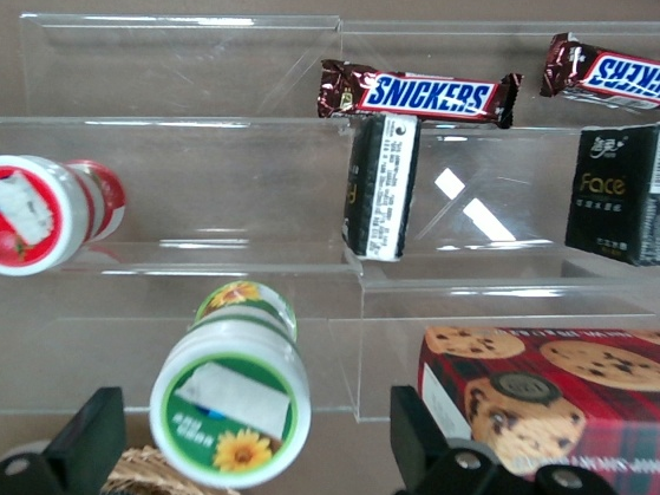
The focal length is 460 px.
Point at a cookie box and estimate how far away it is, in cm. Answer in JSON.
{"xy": [542, 406], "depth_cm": 16.3}
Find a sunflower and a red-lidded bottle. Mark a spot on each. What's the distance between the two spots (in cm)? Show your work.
Sunflower: pixel (243, 451), depth ≈ 15.5 cm
Red-lidded bottle: pixel (23, 214), depth ≈ 20.1 cm
Offset across the image ≈ 13.2 cm
Depth offset = 20.1 - 15.5 = 4.6 cm
Total distance = sqrt(offset across the image^2 + depth offset^2) = sqrt(13.2^2 + 4.6^2) = 14.0 cm
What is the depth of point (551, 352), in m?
0.21
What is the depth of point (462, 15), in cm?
35.6
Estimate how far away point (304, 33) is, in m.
0.35
